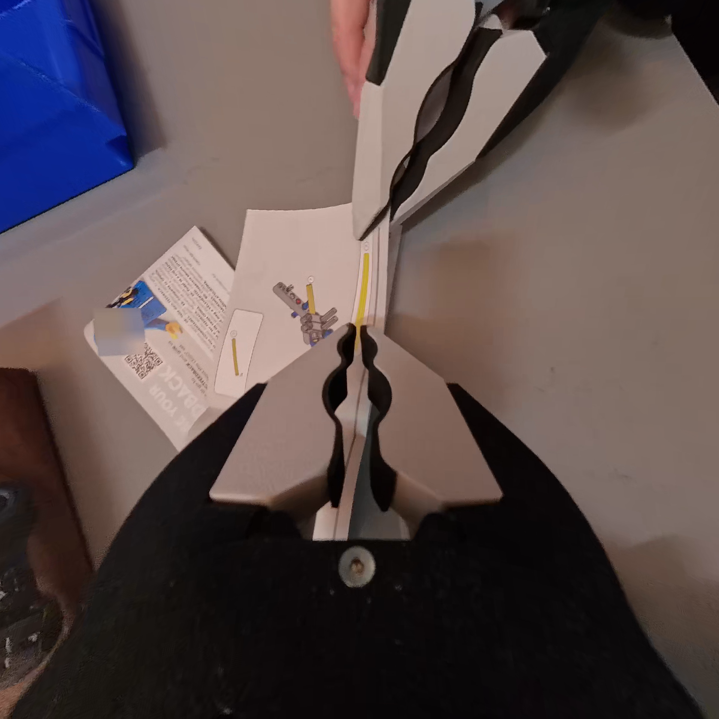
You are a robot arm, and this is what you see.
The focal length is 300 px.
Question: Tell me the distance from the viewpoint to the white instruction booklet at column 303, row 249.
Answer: approximately 19.8 cm

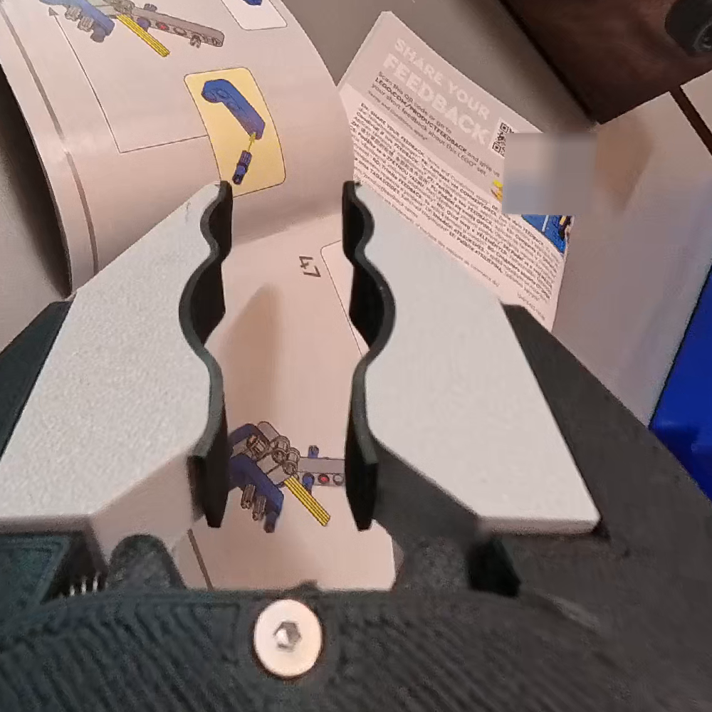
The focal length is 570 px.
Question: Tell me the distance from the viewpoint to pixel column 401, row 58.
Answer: approximately 23.9 cm

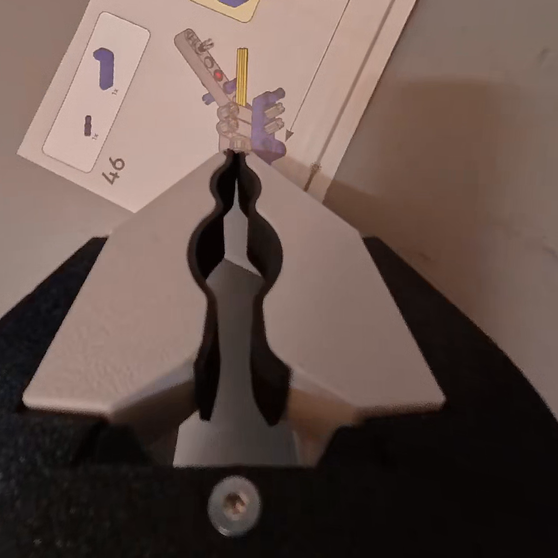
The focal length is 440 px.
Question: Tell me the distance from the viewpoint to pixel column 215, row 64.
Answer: approximately 14.2 cm

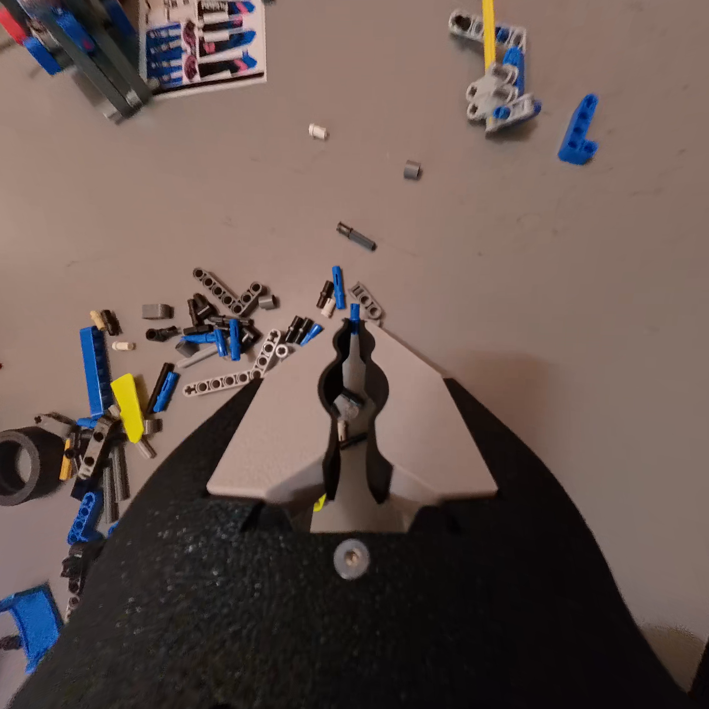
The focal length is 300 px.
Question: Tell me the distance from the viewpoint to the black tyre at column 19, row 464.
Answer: approximately 18.3 cm

